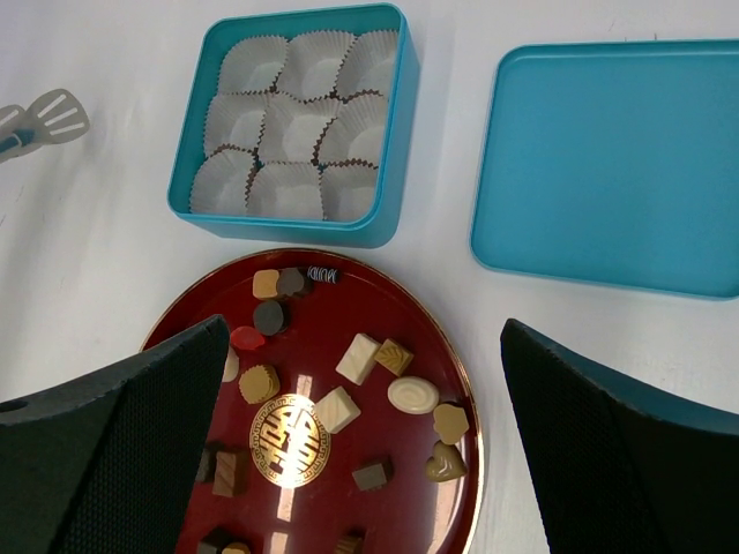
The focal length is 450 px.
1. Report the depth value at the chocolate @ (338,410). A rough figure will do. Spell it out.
Three hundred thirty-four millimetres
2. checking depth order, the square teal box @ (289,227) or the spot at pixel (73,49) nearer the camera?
The square teal box @ (289,227)
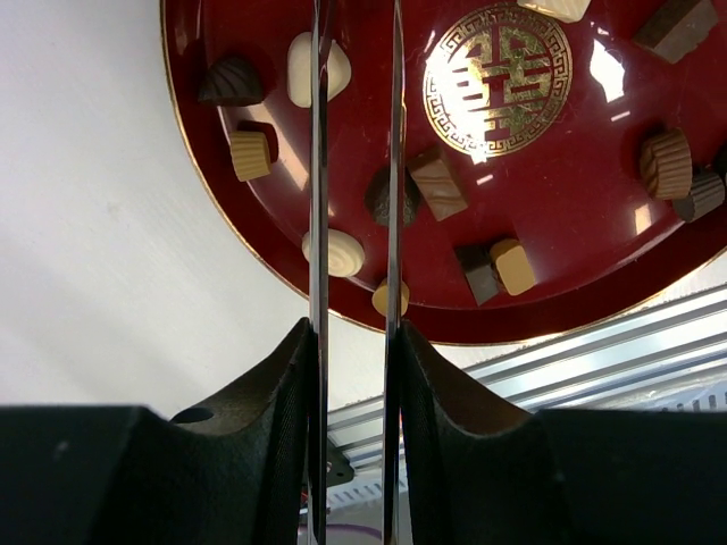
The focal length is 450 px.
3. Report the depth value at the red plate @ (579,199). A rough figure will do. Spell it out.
Two hundred forty-eight millimetres
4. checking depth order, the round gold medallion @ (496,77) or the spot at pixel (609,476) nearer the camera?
The spot at pixel (609,476)
